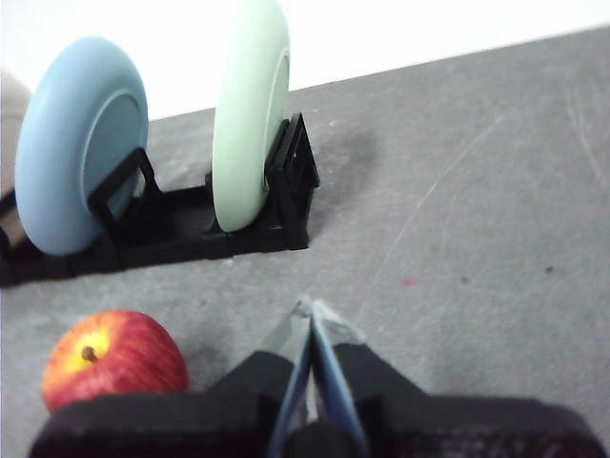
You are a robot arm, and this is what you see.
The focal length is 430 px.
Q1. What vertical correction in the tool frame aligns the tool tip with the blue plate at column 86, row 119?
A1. Up by 2.9 cm

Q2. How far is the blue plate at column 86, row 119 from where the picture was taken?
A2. 33.9 cm

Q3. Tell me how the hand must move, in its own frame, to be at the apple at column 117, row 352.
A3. Left by 10.1 cm, down by 6.9 cm, forward by 7.1 cm

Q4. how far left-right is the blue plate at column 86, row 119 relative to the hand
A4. Left by 17.7 cm

